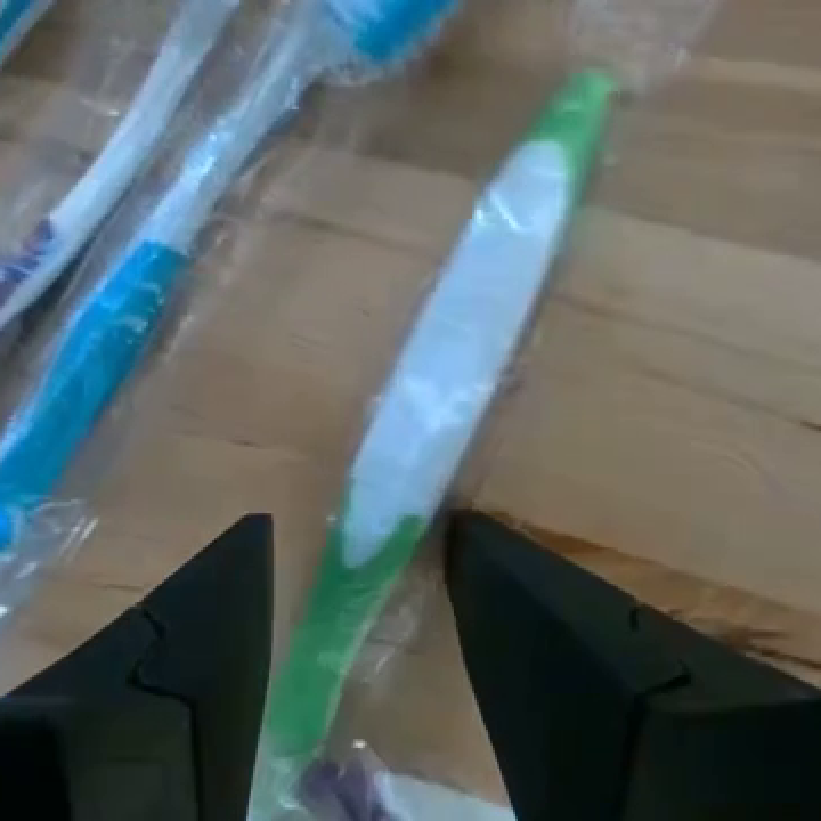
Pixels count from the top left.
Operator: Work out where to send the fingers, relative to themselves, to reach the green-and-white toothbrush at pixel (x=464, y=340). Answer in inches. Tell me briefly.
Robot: Move 0.4 inches to the right, 1.2 inches up and 0.0 inches back.
